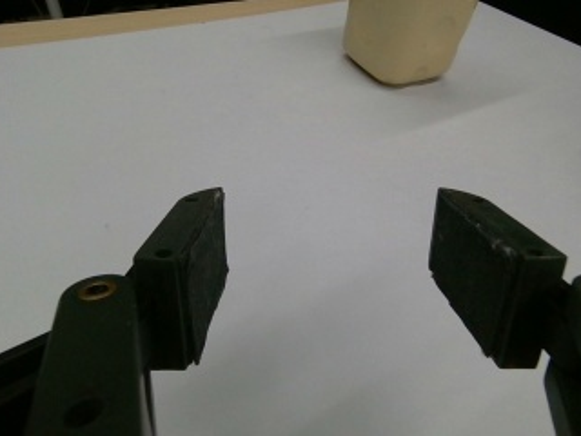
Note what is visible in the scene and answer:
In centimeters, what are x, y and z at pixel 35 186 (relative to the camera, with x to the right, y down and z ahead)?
(-13.9, -1.7, 21.7)

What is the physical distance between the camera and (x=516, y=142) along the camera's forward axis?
298 millimetres

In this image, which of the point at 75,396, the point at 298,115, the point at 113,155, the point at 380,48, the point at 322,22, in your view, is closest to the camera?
the point at 75,396

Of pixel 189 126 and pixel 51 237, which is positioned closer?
pixel 51 237

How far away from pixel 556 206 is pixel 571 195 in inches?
0.81

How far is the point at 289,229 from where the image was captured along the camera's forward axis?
214mm

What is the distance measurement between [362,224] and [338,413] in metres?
0.10

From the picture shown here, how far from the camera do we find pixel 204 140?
0.855 feet

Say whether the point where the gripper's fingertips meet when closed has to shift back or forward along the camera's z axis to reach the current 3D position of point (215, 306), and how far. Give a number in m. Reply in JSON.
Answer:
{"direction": "back", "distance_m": 0.018}

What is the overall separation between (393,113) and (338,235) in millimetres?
142

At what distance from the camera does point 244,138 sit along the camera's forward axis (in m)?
0.27

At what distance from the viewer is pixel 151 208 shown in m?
0.21

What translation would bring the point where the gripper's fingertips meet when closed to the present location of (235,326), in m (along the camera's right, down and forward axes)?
(-0.038, 0.041, 0.060)

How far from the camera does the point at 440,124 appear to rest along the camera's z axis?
30.5 centimetres

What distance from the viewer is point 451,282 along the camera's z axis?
0.319 feet

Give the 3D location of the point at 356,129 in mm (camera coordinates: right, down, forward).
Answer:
(49, -64, 286)

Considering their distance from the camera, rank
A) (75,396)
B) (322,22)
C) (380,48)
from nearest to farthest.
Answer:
1. (75,396)
2. (380,48)
3. (322,22)

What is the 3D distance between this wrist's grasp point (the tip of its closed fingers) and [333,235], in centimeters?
10.3

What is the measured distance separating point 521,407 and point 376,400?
6.2 centimetres

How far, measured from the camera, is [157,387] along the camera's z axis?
0.495 ft

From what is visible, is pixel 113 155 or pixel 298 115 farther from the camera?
pixel 298 115

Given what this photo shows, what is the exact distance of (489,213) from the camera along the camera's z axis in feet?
0.30

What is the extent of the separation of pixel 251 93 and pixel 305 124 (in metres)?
0.06

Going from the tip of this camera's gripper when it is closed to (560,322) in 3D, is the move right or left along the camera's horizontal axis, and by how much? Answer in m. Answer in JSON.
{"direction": "right", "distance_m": 0.036}

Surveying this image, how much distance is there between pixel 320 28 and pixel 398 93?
0.450 feet

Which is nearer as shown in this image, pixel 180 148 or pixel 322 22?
pixel 180 148

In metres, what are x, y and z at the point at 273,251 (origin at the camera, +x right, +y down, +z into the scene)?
(-0.009, 0.017, 0.202)
